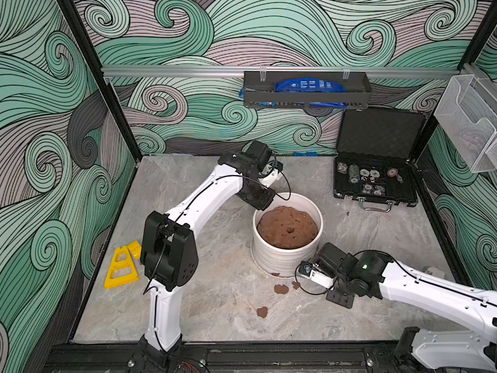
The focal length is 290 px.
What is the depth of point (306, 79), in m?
0.955
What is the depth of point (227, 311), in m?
0.834
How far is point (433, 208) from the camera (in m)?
1.127
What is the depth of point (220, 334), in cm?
80.1
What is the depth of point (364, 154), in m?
1.189
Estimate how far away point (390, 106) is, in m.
1.094
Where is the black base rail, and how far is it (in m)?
(323, 359), 0.765 m
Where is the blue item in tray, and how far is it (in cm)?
(295, 85), 94.4 cm
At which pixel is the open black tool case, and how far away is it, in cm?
(373, 167), 118.5 cm
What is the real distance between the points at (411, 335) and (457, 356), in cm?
13.8
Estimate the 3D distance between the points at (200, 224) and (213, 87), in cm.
64.8
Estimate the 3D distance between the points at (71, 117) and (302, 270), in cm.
78.7
